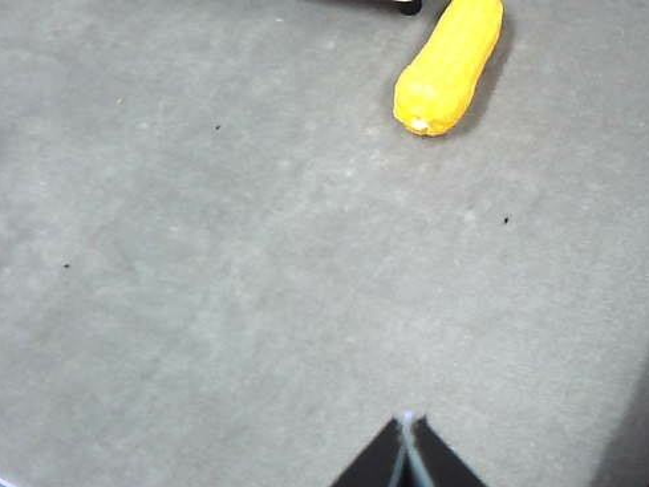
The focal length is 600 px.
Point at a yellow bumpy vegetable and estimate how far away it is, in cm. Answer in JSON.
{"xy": [434, 89], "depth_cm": 36.2}
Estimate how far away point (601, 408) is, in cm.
30.5
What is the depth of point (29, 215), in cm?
39.5
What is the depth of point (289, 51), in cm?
44.4
